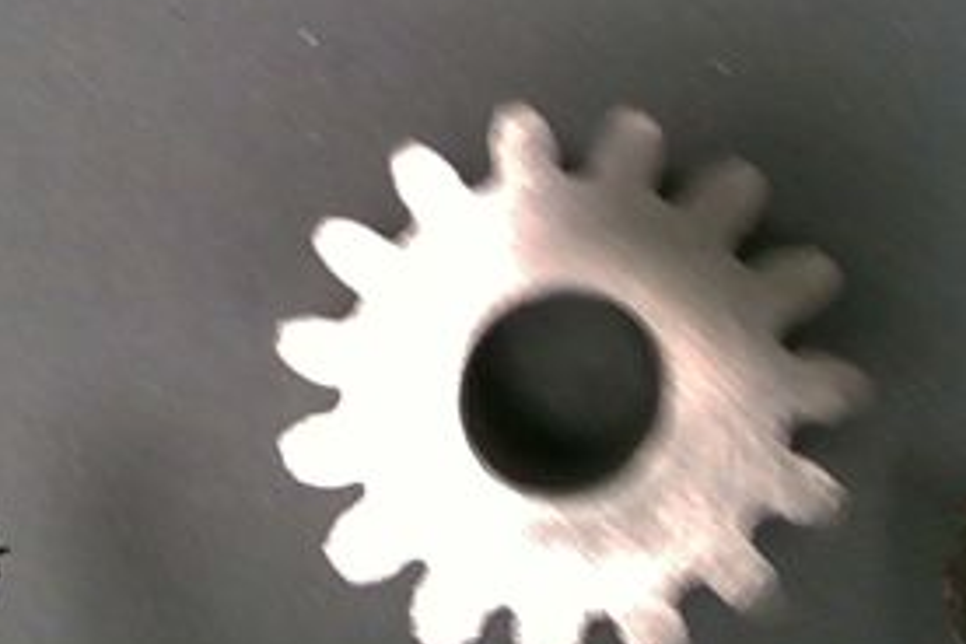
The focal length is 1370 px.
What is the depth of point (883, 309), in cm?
11.5
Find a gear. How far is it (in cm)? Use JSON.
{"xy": [617, 547], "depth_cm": 10.8}
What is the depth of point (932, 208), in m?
0.115
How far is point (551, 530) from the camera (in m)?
0.108
